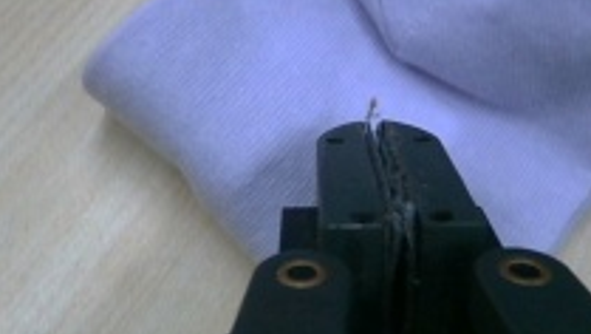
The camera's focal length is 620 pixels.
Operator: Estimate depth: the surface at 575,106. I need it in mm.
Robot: About 99 millimetres.
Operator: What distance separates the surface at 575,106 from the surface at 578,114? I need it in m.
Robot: It's about 0.002 metres.
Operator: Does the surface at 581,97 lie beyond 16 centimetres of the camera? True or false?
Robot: false
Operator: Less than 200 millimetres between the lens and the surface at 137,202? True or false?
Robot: true
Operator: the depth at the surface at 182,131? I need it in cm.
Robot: Roughly 10.4 centimetres from the viewpoint.
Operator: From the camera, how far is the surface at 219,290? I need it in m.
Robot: 0.115 metres, roughly.
